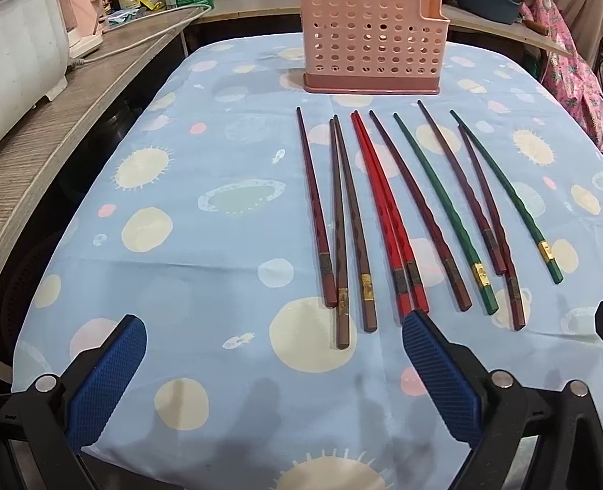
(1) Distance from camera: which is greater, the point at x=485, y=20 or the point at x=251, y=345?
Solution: Probably the point at x=485, y=20.
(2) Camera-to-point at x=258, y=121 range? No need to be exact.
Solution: Roughly 13 inches.
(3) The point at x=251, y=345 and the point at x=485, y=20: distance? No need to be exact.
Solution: About 39 inches apart.
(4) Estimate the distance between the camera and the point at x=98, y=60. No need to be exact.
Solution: The camera is 15 inches from the point at x=98, y=60.
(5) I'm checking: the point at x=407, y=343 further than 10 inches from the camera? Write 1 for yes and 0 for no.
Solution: 0
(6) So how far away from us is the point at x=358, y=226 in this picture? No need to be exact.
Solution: That's 9 inches.
